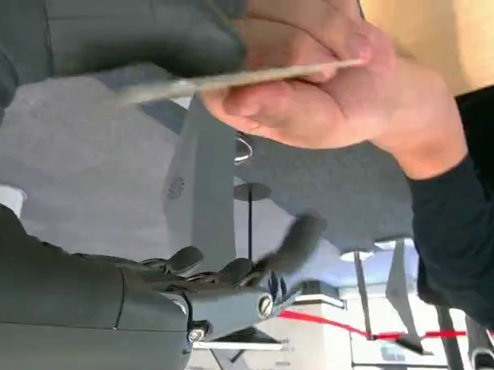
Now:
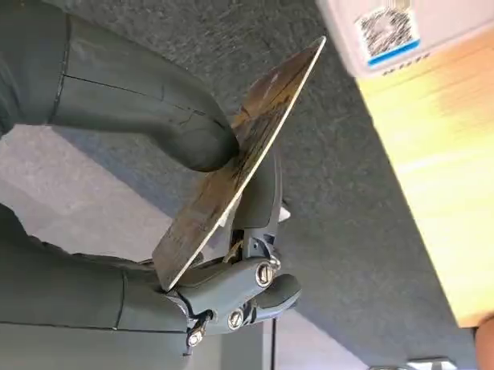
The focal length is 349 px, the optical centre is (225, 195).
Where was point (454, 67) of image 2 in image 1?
out of view
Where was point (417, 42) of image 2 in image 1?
out of view
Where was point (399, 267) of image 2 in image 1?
[366, 144]
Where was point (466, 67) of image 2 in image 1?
out of view
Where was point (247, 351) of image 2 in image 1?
[218, 216]
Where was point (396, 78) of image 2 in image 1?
out of view
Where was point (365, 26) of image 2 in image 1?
out of view
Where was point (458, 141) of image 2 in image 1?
out of view
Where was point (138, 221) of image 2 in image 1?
[103, 112]
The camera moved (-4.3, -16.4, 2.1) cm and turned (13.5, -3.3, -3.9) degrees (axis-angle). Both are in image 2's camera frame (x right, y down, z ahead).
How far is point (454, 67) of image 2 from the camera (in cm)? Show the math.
In image 1: out of view, so can't triangulate
Depth by eye ≈ 19.2 cm
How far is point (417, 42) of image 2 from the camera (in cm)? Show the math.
In image 1: out of view, so can't triangulate
Depth by eye ≈ 15.1 cm
